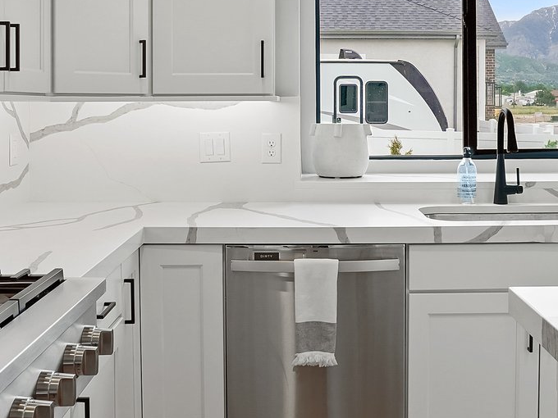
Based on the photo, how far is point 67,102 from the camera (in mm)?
3170

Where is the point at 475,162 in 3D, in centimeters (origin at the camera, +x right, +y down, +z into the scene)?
(84, -20, 354)

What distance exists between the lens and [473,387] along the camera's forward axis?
109 inches

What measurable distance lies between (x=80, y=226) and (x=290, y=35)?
3.62ft

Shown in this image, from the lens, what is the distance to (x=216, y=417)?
2777mm

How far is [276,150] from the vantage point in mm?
3230

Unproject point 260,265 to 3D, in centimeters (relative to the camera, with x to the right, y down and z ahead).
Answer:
(-5, 17, 266)

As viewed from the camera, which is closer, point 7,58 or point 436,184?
point 7,58

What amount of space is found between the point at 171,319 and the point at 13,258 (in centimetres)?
75

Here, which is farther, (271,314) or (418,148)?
(418,148)

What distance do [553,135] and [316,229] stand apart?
1541mm

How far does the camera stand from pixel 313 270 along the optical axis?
2.62 metres

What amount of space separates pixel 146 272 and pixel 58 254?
1.93 feet

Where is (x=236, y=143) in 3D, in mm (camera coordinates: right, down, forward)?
(-160, -261, 3230)

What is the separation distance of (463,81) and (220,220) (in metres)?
1.43

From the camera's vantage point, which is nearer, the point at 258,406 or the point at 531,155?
the point at 258,406

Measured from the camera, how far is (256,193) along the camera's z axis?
325 cm

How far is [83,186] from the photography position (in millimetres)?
3233

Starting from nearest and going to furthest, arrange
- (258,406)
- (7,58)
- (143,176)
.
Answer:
1. (7,58)
2. (258,406)
3. (143,176)

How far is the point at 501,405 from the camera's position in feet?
9.12

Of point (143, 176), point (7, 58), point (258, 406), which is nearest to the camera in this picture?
point (7, 58)

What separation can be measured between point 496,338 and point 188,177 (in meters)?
1.29

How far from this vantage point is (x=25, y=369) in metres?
1.35
